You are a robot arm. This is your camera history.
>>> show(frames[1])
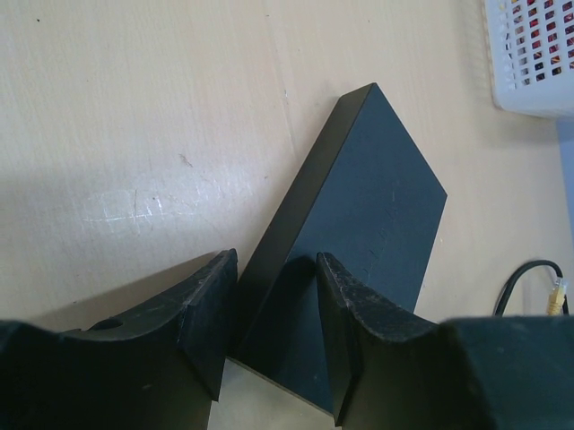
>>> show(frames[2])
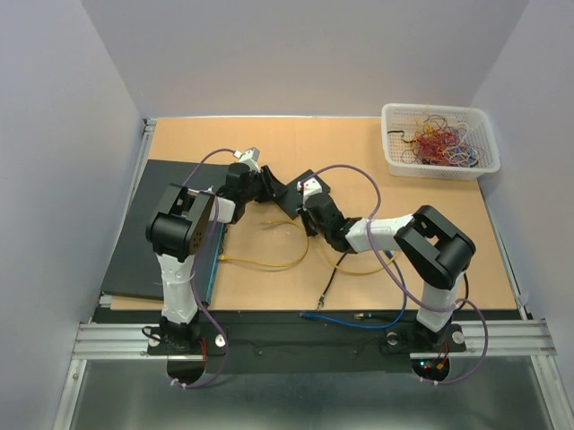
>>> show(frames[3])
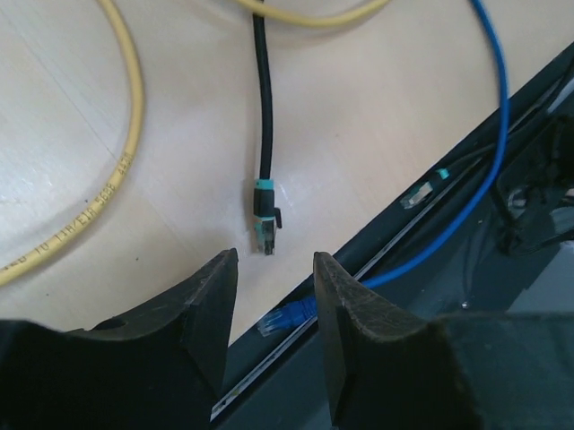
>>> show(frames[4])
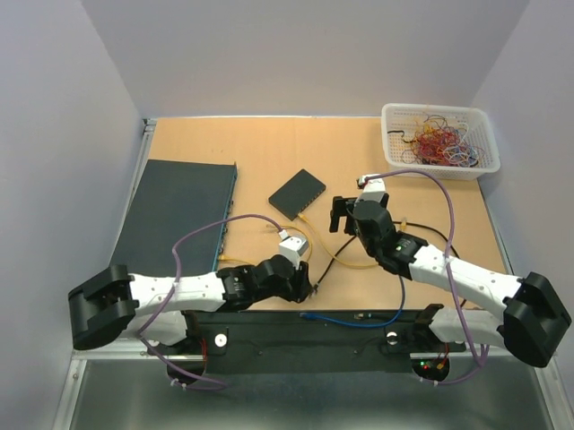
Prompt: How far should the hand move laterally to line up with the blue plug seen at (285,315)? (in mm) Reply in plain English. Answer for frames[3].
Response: Seen from the wrist camera, the blue plug seen at (285,315) is offset from the fingertips by 3 millimeters to the right.

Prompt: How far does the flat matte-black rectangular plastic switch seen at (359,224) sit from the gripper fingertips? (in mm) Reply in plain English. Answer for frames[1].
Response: The straight-line distance between the gripper tips and the flat matte-black rectangular plastic switch seen at (359,224) is 46 millimeters.

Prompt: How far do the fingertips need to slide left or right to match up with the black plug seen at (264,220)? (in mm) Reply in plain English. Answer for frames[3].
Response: The side-to-side move that centers the gripper on the black plug seen at (264,220) is 8 millimeters to the left.

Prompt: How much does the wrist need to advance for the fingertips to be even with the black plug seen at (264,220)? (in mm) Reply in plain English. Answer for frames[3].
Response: The forward offset of the black plug seen at (264,220) from the gripper's fingertips along the gripper's pointing direction is 42 millimeters.

